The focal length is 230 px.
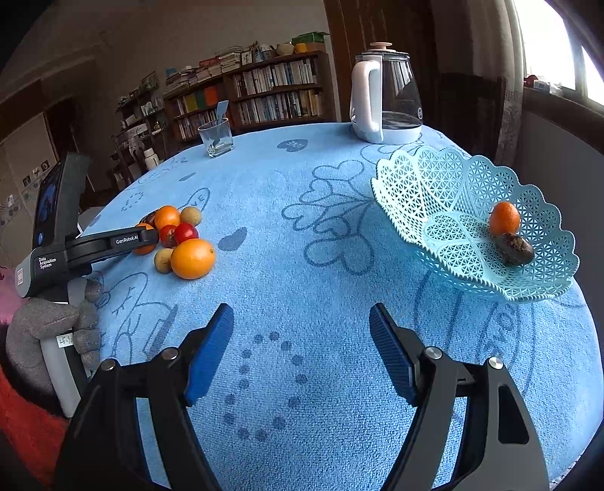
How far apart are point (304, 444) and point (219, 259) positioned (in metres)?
0.18

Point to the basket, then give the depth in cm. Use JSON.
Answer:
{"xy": [415, 178], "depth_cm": 22.6}

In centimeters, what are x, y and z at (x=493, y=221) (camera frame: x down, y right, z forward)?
(-2.6, 19.4, 17.0)

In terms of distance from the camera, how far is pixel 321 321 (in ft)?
0.51

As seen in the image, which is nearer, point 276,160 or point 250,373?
point 250,373

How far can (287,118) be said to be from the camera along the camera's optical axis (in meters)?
1.65

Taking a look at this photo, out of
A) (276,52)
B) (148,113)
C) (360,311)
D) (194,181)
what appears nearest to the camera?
(360,311)

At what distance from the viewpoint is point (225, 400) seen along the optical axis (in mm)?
117

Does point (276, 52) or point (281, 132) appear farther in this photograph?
point (276, 52)

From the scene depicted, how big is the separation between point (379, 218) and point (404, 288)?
8.8 cm

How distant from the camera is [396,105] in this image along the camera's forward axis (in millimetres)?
340

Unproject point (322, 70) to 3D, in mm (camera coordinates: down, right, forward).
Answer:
(-1273, 171, 1315)

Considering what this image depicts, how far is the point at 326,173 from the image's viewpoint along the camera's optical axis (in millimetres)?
309

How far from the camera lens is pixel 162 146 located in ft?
6.26

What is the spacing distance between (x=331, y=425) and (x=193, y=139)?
2568 millimetres

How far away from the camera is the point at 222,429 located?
10.1cm

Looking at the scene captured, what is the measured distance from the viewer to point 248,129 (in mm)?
1811

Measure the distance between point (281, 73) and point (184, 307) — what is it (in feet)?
6.06
